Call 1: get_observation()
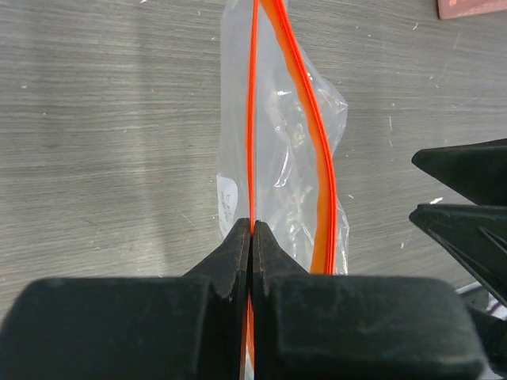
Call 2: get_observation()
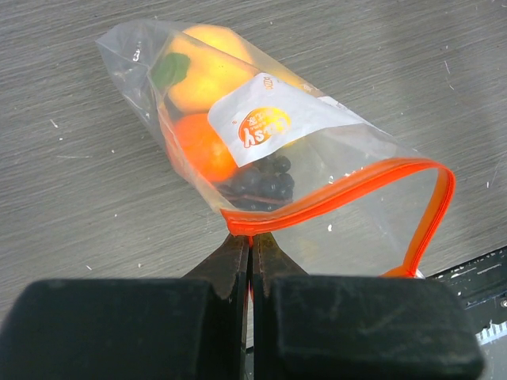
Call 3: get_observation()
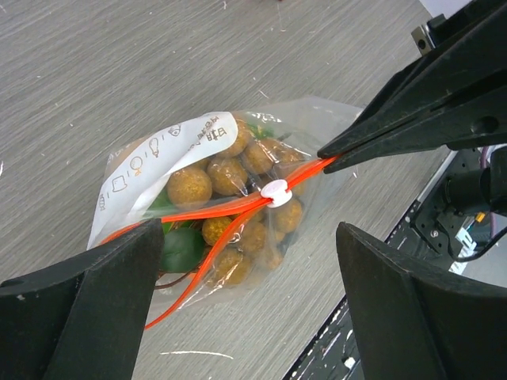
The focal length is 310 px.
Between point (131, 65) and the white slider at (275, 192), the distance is 30 cm.
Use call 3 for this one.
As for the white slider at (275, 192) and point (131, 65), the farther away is point (131, 65).
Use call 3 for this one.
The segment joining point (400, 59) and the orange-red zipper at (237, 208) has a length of 49 cm.
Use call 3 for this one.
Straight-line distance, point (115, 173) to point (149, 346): 22 cm.
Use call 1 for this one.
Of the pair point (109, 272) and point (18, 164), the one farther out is point (109, 272).
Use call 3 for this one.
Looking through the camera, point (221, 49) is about 41 cm away.
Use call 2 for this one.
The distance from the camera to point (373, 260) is 41 cm.
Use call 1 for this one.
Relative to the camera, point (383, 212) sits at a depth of 41 cm.
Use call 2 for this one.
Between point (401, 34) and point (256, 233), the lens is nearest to point (256, 233).
